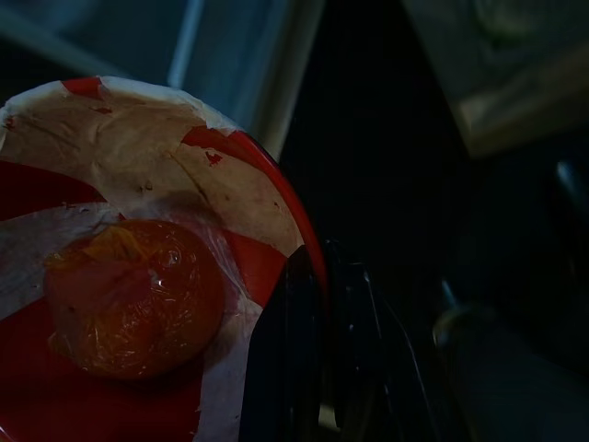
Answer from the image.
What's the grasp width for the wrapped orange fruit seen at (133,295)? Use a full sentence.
To fit around the wrapped orange fruit seen at (133,295), the fingers should spread 5.9 cm.
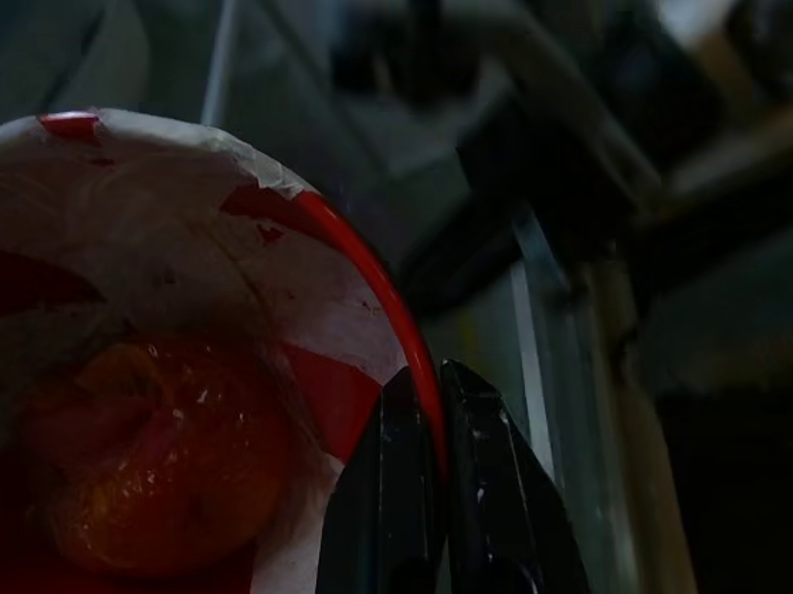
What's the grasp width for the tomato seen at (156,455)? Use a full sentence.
To fit around the tomato seen at (156,455), the fingers should spread 6.6 cm.
